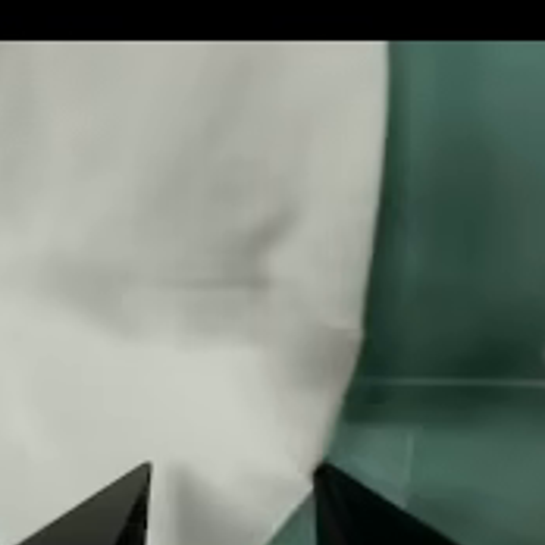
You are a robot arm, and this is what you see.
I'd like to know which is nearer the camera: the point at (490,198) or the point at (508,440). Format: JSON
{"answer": "point at (490,198)"}

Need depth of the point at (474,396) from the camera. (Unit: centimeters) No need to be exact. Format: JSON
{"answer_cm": 14}

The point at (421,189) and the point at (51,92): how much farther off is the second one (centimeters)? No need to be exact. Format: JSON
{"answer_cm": 3}

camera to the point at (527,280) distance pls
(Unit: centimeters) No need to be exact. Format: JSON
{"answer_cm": 12}

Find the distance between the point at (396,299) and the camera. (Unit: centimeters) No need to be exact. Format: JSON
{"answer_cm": 13}

